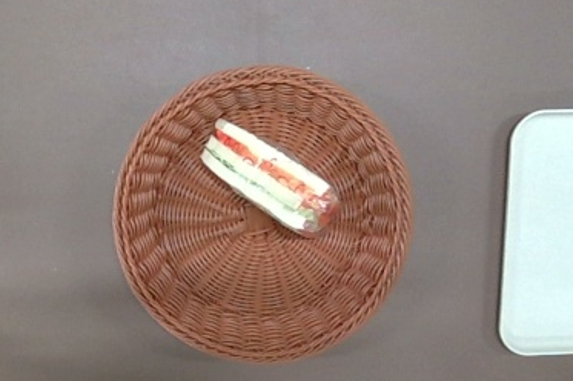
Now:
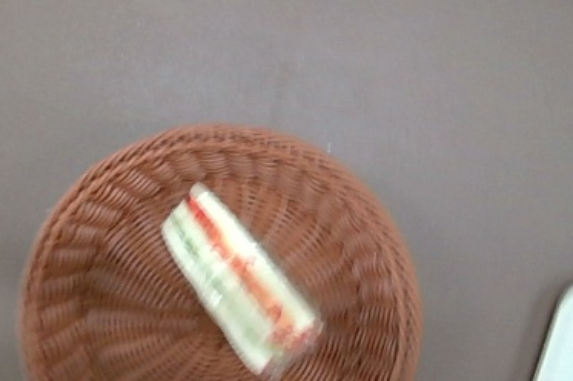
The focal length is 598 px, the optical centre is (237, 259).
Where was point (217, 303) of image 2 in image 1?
[258, 193]
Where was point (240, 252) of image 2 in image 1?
[264, 156]
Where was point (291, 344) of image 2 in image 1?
[317, 205]
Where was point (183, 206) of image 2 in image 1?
[213, 139]
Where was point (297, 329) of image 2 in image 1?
[319, 194]
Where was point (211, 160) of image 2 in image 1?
[224, 99]
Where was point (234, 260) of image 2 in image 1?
[262, 162]
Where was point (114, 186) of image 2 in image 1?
[160, 137]
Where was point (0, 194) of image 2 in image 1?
[74, 169]
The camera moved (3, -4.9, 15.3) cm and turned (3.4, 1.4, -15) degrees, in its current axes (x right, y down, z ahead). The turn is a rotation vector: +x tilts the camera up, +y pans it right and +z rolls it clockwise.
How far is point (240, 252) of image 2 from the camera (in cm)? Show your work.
In image 1: (264, 156)
Lens distortion: small
Corrected for the turn = (264, 156) rotated by (-3.4, -1.4, 15) degrees = (270, 200)
Shift in y = 200 − 252 = -52 px
Pixels from centre = 200 − 259 = -59 px
Depth = (focal length × move down − pixels from centre × move ahead) ÷ shift = (598 × (-4.9) − (-59) × 15.3) ÷ (-52) = (-2930.2 − (-902.7)) ÷ (-52) = -2027.5 ÷ (-52) = 39.0 cm
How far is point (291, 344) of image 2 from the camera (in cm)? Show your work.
In image 1: (317, 205)
Lens distortion: small
Corrected for the turn = (317, 205) rotated by (-3.4, -1.4, 15) degrees = (309, 261)
Shift in y = 261 − 344 = -83 px
Pixels from centre = 261 − 259 = 2 px
Depth = (focal length × move down − pixels from centre × move ahead) ÷ shift = (598 × (-4.9) − 2 × 15.3) ÷ (-83) = (-2930.2 − 30.6) ÷ (-83) = -2960.8 ÷ (-83) = 35.7 cm
